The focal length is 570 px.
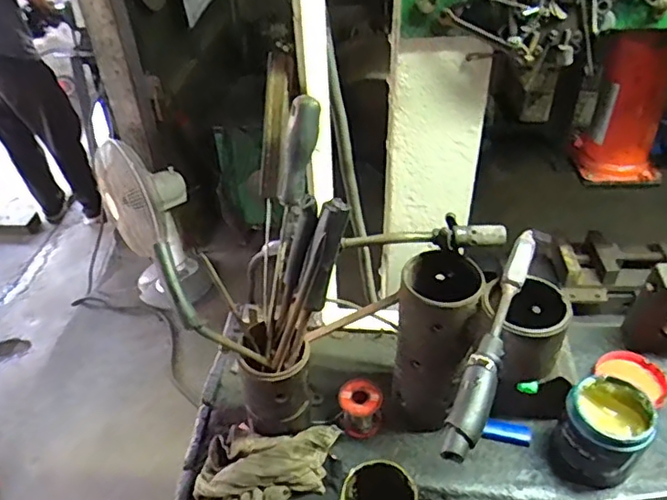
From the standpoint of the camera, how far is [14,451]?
1758mm

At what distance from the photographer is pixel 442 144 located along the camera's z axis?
0.856 metres

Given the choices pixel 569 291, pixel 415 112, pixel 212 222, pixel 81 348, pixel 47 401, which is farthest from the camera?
pixel 212 222

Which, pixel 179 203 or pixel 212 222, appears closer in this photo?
pixel 179 203

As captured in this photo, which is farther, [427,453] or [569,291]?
[569,291]

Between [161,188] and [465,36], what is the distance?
5.313ft

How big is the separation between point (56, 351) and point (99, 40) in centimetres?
114.7

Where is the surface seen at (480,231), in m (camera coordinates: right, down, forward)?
(0.163, -0.021, 0.636)

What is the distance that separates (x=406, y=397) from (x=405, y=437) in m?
0.056

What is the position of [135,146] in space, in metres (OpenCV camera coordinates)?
(-0.773, -0.404, 2.205)

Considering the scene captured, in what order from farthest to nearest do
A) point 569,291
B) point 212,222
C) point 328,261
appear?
1. point 212,222
2. point 569,291
3. point 328,261

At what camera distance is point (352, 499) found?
61.3 cm

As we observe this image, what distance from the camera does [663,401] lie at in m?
0.754

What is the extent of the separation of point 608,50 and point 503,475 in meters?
0.576

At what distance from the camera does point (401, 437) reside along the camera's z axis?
29.12 inches

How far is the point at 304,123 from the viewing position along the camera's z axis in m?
0.552

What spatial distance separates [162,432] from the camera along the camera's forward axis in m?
1.821

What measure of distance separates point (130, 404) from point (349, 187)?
4.758 ft

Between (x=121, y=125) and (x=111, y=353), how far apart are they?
87.5 cm

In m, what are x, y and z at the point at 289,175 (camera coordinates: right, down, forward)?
(-0.044, -0.075, 0.573)

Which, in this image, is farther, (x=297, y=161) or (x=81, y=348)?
(x=81, y=348)

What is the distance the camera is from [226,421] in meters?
0.762

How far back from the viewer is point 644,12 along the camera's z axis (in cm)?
70.3
